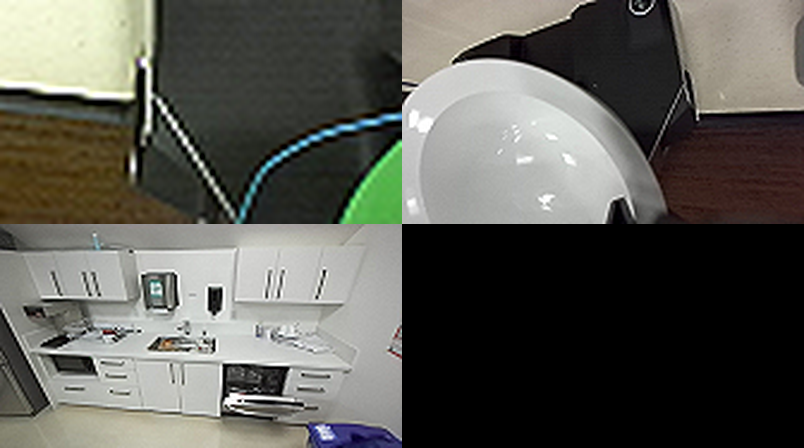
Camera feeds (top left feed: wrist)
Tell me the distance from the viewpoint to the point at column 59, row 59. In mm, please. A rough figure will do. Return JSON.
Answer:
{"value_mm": 715}
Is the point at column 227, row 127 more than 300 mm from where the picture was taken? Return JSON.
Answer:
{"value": true}
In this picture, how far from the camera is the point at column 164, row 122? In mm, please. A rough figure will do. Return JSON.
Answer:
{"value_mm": 413}
